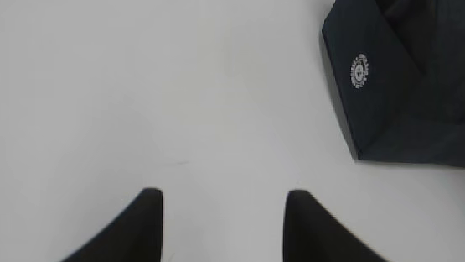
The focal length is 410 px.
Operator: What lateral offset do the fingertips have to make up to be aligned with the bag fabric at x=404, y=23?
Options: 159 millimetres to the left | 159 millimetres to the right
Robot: 159 millimetres to the right
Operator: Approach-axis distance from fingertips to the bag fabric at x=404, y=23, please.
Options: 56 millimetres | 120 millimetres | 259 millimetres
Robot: 259 millimetres
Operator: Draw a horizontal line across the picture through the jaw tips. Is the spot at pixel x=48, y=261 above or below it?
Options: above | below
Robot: below
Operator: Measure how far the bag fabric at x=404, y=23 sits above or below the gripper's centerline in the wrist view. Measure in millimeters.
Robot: 7 millimetres up
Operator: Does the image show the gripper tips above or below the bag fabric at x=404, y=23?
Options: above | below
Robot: below
